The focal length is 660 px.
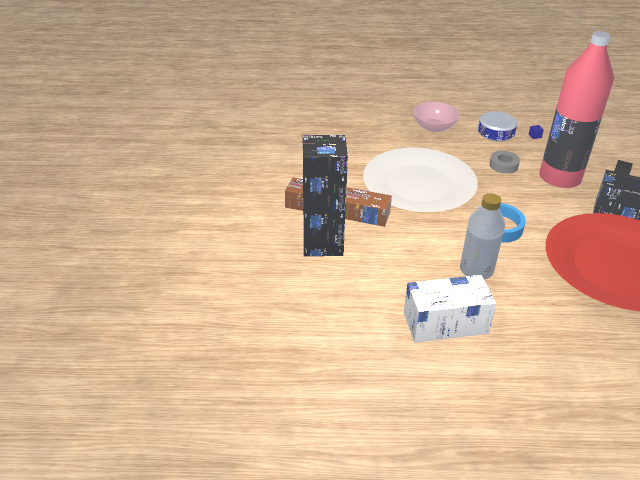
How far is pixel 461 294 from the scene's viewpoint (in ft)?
3.386

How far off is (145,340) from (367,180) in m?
0.564

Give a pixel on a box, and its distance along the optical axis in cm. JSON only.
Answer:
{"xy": [324, 194], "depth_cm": 111.5}

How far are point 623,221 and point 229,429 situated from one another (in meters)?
0.832

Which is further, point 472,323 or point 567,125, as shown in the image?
point 567,125

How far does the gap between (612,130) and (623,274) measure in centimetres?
52.7

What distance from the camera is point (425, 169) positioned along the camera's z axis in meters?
1.418

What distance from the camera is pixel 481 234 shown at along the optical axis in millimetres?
1099

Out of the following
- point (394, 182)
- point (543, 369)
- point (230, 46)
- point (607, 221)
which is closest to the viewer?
point (543, 369)

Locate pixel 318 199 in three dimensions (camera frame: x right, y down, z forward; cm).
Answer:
(-0.3, -6.8, 112.1)

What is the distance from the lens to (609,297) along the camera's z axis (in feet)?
3.659

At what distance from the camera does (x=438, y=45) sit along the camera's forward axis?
192.3cm

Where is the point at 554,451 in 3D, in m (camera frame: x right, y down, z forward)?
(0.317, 0.286, 0.900)

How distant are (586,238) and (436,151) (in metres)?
0.374

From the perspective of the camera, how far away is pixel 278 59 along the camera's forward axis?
1.840 meters

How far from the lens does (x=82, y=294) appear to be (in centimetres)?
112.2

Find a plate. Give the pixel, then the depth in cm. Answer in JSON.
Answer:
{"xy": [421, 179], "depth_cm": 138.9}

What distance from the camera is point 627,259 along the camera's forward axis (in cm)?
120.0

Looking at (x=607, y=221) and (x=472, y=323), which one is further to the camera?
(x=607, y=221)
